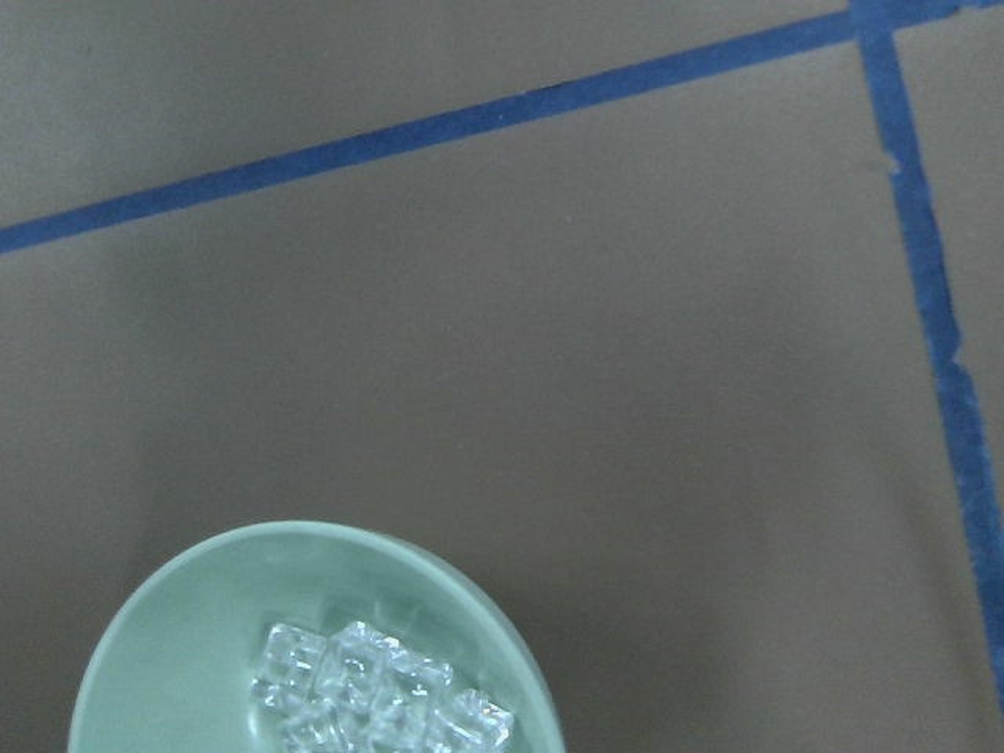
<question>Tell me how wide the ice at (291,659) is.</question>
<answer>1.7 cm.</answer>
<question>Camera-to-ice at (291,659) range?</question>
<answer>22.8 cm.</answer>
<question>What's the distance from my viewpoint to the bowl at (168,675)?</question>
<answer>21.0 cm.</answer>
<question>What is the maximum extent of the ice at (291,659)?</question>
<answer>2.7 cm.</answer>
